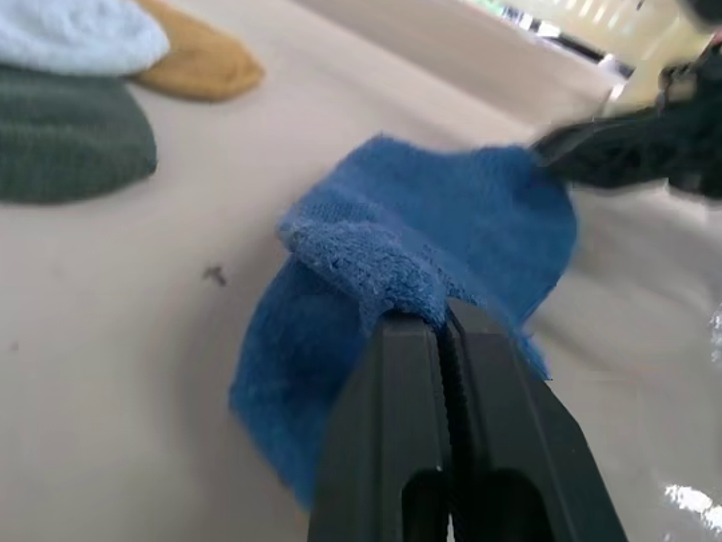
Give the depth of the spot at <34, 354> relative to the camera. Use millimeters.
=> Roughly 111mm.
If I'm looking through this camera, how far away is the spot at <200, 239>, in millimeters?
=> Roughly 153mm.
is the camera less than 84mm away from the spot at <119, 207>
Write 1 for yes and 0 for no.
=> 0
